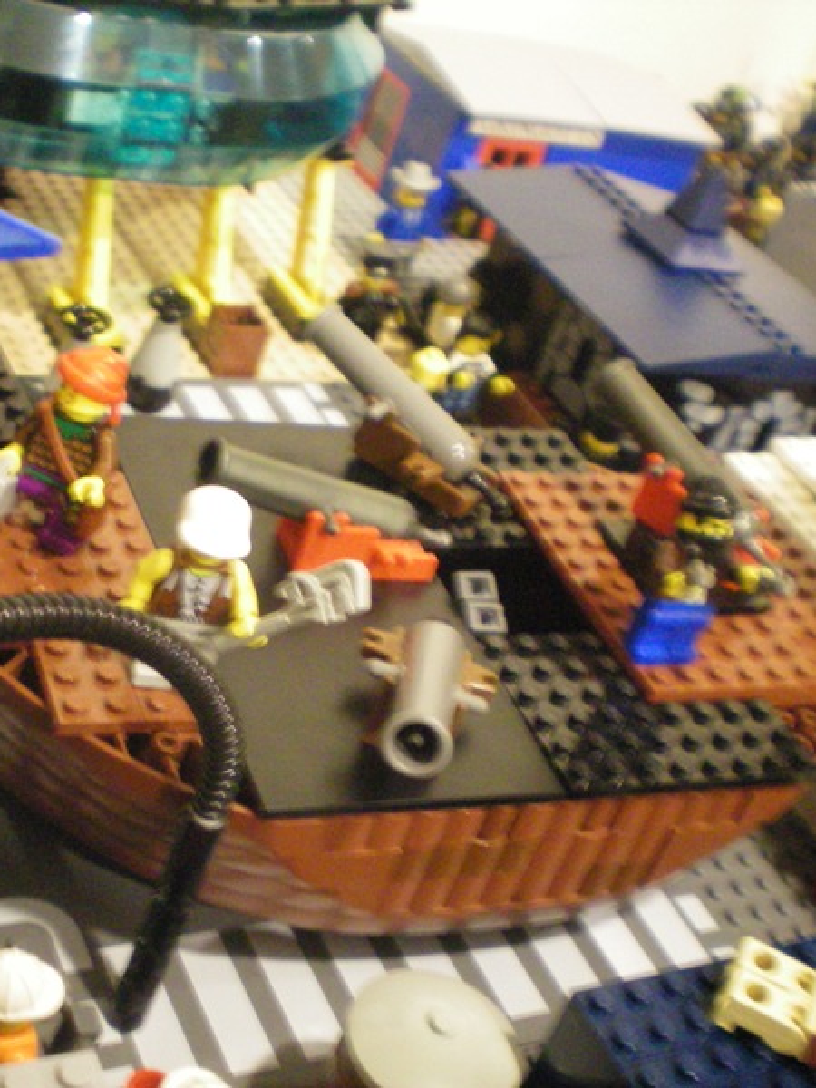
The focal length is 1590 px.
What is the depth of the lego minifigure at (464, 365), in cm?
50.1
